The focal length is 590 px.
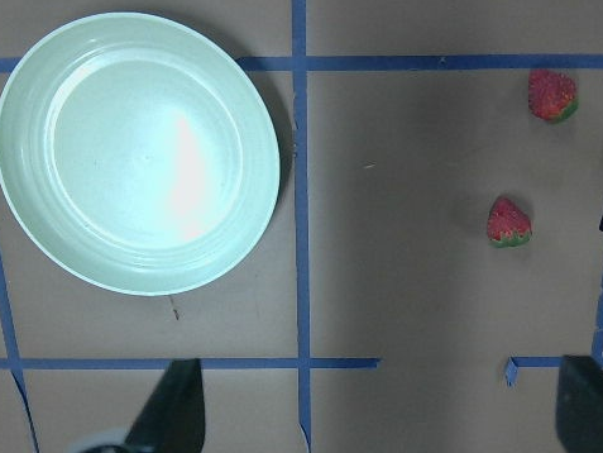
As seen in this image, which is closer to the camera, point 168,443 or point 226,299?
point 168,443

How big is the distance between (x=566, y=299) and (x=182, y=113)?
323 millimetres

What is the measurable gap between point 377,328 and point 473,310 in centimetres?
7.7

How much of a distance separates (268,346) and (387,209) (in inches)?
5.81

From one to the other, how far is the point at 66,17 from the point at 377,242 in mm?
269

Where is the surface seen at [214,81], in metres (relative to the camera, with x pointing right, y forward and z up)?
(-0.060, 0.412, 0.100)

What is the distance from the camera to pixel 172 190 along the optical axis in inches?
17.34

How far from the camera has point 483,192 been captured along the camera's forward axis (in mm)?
431

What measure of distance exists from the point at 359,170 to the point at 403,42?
0.09 m

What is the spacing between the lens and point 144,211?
446mm

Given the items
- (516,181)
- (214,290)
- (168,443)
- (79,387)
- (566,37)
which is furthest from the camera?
(79,387)

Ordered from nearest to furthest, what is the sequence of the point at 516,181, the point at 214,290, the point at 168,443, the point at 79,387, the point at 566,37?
the point at 168,443 < the point at 566,37 < the point at 516,181 < the point at 214,290 < the point at 79,387

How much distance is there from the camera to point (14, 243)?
1.525 feet

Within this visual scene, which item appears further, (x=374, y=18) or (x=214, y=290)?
(x=214, y=290)

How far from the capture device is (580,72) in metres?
0.40

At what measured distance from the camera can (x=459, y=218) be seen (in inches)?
17.24

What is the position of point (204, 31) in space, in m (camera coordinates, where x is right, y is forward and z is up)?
(-0.066, 0.409, 0.134)

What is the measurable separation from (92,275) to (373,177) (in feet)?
0.72

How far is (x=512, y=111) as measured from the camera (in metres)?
0.41

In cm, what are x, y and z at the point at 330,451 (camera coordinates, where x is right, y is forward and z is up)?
(2.5, 50.6, -19.3)

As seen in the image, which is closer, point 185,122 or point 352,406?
point 185,122

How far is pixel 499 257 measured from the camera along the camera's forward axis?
1.461 ft

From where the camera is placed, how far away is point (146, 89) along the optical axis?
420 millimetres
